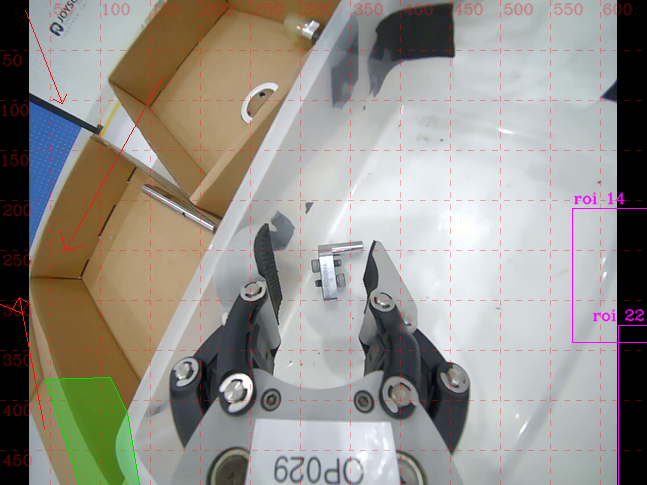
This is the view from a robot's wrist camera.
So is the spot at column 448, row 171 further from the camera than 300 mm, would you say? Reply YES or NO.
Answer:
NO
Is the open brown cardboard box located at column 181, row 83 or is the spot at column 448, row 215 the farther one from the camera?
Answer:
The open brown cardboard box located at column 181, row 83
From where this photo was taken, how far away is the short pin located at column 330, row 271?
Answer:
Roughly 159 mm
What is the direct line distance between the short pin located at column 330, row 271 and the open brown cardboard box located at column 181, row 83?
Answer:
Roughly 365 mm
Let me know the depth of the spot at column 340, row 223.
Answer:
Roughly 180 mm
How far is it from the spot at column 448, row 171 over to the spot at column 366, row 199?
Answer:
Roughly 62 mm
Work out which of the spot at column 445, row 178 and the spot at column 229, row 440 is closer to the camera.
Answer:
The spot at column 229, row 440
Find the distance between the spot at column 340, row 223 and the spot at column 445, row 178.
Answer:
Roughly 85 mm
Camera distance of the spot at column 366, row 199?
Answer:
Roughly 177 mm
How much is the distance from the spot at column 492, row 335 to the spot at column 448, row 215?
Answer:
Roughly 83 mm
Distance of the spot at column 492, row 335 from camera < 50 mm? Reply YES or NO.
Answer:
NO
